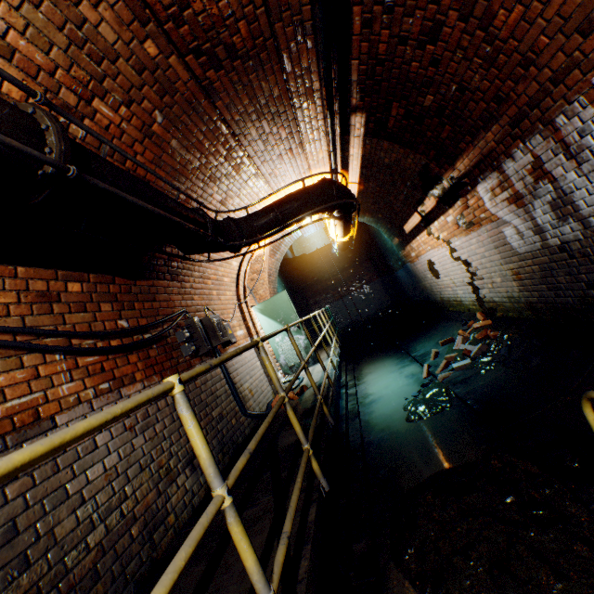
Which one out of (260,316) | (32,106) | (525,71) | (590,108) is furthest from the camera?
(260,316)

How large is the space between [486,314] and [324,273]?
9305 millimetres

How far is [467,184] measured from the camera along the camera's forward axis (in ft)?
14.0

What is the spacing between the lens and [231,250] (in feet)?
14.2

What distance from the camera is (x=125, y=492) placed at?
92.6 inches

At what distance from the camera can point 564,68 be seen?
2.28 meters

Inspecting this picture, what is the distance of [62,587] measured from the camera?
174 cm

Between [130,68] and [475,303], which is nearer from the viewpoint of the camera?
[130,68]

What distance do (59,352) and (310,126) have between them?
4.29 metres

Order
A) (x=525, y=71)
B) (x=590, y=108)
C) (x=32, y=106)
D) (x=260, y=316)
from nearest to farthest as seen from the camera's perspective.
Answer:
(x=32, y=106) → (x=590, y=108) → (x=525, y=71) → (x=260, y=316)

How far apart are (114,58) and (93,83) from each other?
0.88ft

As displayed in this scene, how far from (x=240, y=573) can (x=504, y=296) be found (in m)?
5.20

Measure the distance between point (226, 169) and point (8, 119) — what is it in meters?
3.21

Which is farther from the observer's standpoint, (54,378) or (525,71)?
(525,71)

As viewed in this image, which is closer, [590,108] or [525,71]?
[590,108]

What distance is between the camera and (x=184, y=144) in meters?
3.51

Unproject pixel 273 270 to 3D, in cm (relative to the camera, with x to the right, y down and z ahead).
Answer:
(-77, -86, 970)

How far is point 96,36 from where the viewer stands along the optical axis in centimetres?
218

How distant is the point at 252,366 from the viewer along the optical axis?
19.3ft

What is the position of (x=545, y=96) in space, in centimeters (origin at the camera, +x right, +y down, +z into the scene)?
(213, -171, 254)

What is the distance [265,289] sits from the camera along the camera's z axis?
8.60 metres

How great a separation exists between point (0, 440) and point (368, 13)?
4.36 meters

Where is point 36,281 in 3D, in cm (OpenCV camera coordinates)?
(-201, -12, 229)
